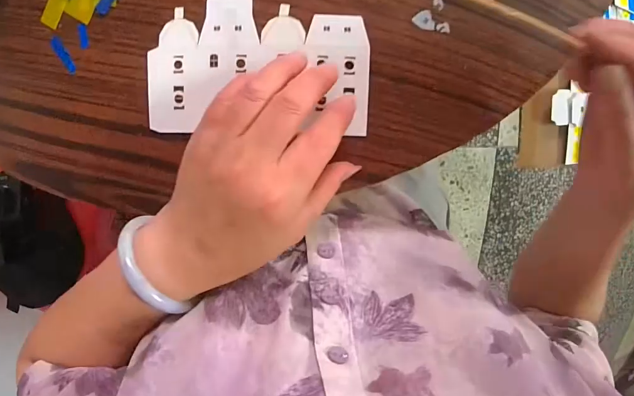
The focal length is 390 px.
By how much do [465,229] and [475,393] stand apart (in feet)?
3.14

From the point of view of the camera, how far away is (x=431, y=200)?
1.433 feet

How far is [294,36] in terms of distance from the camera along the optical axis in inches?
9.41

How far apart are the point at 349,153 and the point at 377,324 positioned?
0.12m

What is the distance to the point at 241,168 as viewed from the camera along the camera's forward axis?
199 millimetres

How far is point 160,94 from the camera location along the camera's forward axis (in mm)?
250

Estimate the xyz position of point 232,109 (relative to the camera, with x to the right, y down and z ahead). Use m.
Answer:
(-0.048, -0.049, 0.209)

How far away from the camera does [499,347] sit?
0.21 m

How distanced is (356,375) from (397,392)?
0.088 feet

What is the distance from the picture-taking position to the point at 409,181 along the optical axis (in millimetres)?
412

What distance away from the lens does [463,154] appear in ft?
3.30

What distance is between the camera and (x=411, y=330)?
238mm

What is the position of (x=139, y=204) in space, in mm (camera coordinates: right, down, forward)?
(-140, 8, 283)

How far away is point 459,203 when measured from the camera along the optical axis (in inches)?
41.53

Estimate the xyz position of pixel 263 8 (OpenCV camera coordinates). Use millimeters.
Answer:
(-36, -125, 232)
